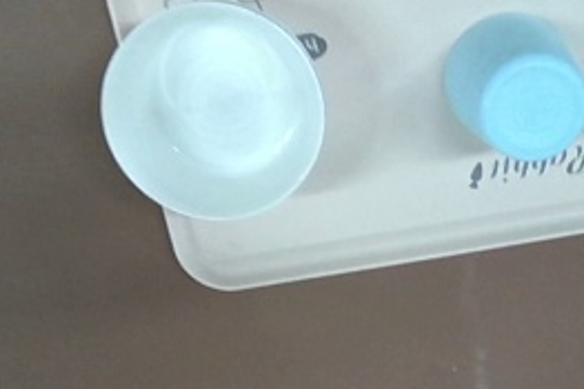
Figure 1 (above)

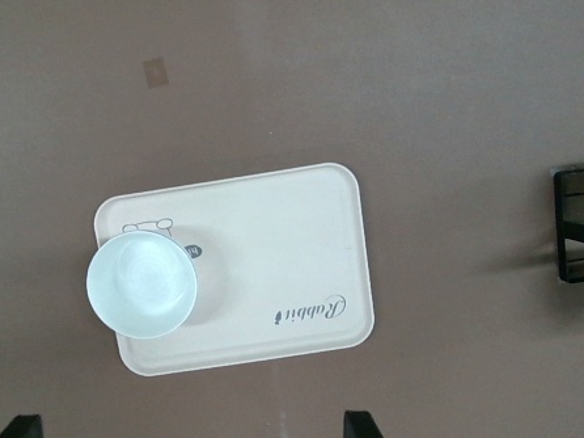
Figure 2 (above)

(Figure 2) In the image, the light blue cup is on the left.
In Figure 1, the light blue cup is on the right.
